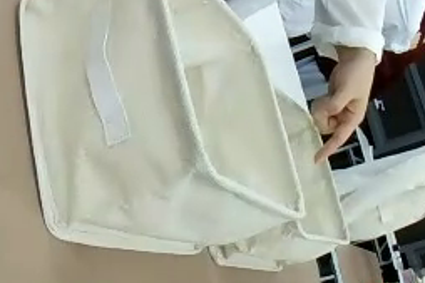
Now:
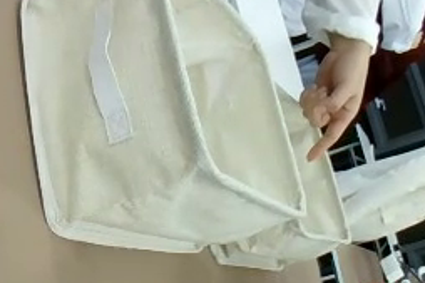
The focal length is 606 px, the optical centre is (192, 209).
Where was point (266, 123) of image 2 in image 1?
[264, 124]
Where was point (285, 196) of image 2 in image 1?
[283, 197]
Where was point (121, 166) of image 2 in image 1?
[119, 168]
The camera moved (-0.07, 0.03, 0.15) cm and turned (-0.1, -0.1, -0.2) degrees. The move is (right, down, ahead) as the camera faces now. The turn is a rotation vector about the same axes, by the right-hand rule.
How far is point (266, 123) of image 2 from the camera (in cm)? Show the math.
In image 1: (264, 124)
Lens distortion: small
Without the rotation = (264, 124) rotated by (0.1, 0.1, 0.2) degrees = (265, 123)
Disparity in x = 265 − 266 = -1 px, too small to triangulate
Depth by eye ≈ 68.0 cm
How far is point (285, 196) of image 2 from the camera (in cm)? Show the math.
In image 1: (283, 197)
Lens distortion: small
Without the rotation = (283, 197) rotated by (0.1, 0.1, 0.2) degrees = (284, 196)
Disparity in x = 284 − 285 = -1 px, too small to triangulate
Depth by eye ≈ 65.8 cm
